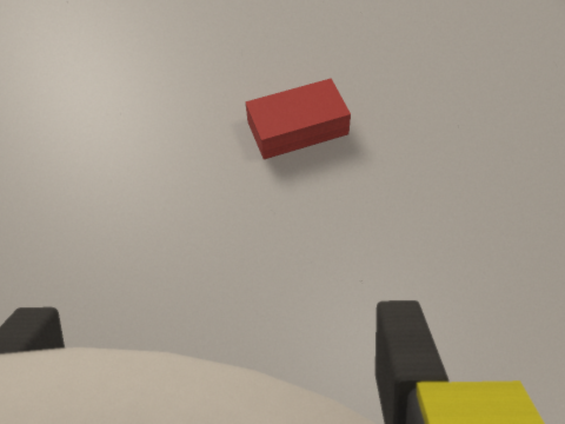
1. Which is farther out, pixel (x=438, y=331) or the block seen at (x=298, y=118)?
block seen at (x=298, y=118)
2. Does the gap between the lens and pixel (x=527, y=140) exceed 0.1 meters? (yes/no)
Yes
